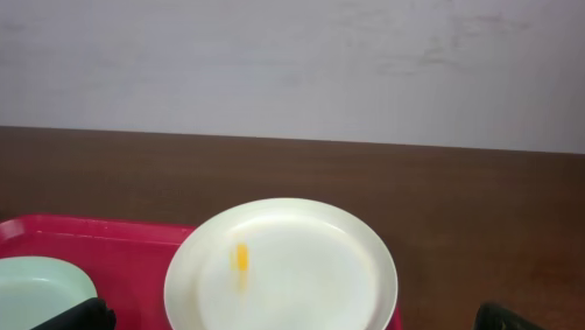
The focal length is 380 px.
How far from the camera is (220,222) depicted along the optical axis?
359mm

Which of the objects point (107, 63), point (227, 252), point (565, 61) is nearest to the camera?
point (227, 252)

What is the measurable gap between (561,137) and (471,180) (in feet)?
0.615

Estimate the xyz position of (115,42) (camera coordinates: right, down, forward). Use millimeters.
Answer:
(-276, -191, 594)

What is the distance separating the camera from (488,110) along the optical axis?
22.33 inches

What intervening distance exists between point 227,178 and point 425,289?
0.948 ft

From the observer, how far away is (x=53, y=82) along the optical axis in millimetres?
638

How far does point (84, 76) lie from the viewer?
626 mm

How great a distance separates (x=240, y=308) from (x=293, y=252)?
0.073 metres

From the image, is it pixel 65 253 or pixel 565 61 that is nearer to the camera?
pixel 65 253

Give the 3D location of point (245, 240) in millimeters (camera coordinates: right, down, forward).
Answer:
(-45, 72, 358)

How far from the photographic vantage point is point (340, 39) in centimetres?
54.9

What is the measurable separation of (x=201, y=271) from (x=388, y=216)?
0.221 m

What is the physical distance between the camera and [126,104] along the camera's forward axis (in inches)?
25.15

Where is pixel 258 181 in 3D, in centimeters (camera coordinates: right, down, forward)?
(-4.6, 2.2, 50.5)

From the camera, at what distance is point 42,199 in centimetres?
46.2

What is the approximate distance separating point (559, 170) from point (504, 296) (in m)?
0.307

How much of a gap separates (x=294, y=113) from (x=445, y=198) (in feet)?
0.867

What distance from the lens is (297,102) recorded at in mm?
599

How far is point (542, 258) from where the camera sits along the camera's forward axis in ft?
1.208

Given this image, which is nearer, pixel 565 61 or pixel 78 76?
pixel 565 61

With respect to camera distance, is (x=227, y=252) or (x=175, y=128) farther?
(x=175, y=128)

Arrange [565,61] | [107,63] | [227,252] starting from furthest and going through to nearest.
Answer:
[107,63] > [565,61] > [227,252]
